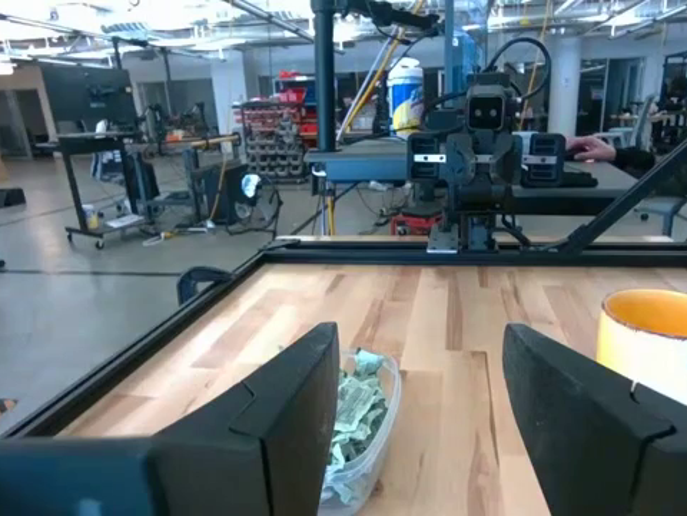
Report the depth value at the small boxy module at pixel [487, 106]. Round it. -> around 49cm
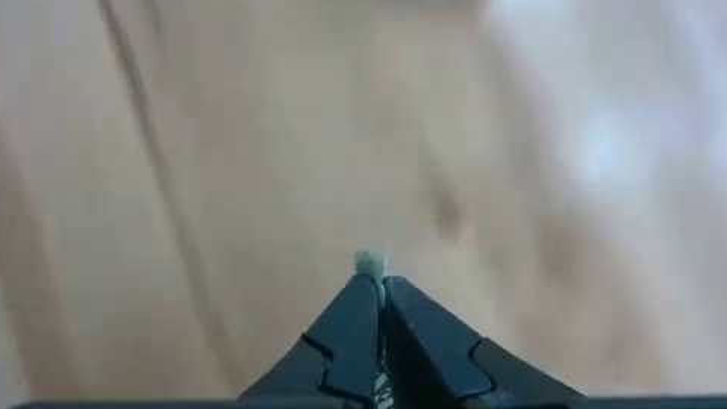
Report the depth value at pixel [170, 309]. Round it. -> around 13cm
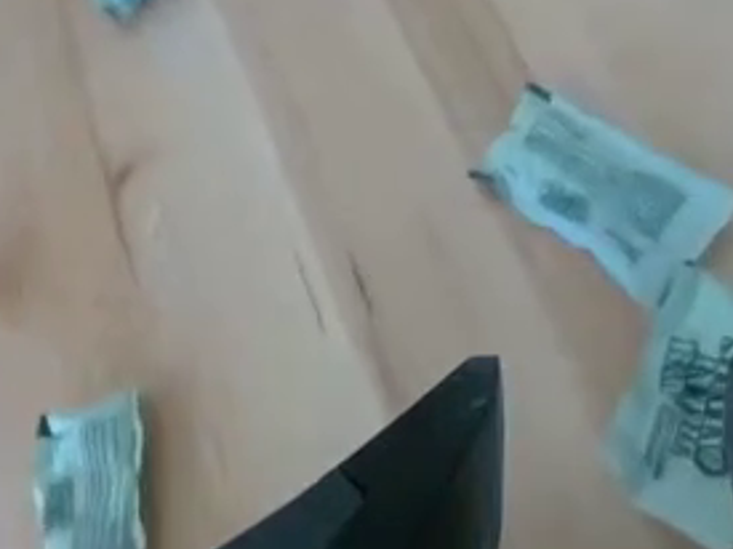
Report the depth value at pixel [694, 102]. Round it. -> around 20cm
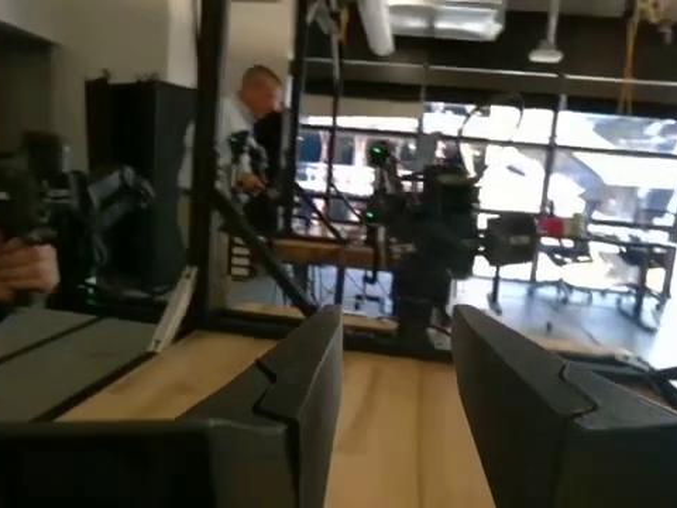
Report the depth value at pixel [144, 340]. Round it. -> around 72cm
